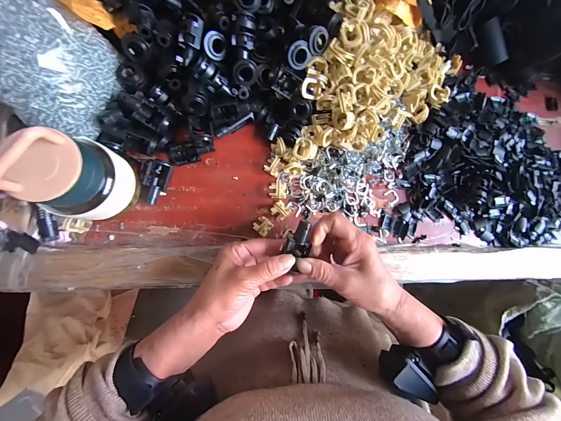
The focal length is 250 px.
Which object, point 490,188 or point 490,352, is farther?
point 490,188

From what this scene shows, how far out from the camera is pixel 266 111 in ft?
1.060

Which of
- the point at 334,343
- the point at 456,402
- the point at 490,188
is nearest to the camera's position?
the point at 456,402

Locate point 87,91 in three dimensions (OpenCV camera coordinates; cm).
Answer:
(-19.1, -11.8, 25.2)

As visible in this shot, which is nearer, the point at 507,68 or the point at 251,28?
the point at 251,28

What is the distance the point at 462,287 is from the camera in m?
0.444

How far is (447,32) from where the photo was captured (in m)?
0.353

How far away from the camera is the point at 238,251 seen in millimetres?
254

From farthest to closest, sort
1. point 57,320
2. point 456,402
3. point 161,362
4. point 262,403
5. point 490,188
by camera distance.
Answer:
point 57,320 → point 490,188 → point 456,402 → point 161,362 → point 262,403

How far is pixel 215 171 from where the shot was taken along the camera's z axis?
0.331 metres

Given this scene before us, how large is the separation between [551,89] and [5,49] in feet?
2.309

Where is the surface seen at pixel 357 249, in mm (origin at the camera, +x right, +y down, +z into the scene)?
(73, 37, 239)

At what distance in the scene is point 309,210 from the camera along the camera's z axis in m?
0.339

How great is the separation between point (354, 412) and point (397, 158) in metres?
0.303

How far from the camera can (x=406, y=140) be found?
0.358 metres

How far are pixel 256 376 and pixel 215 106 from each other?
1.003ft

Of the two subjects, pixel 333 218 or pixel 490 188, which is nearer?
pixel 333 218

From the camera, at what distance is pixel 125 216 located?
0.306 m

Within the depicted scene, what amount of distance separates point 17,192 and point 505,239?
562mm

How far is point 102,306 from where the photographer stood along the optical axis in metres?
0.663

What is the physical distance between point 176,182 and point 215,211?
0.060 meters

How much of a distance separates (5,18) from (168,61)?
0.125 metres

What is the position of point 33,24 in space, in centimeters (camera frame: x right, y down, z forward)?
(-20.9, -15.7, 21.5)
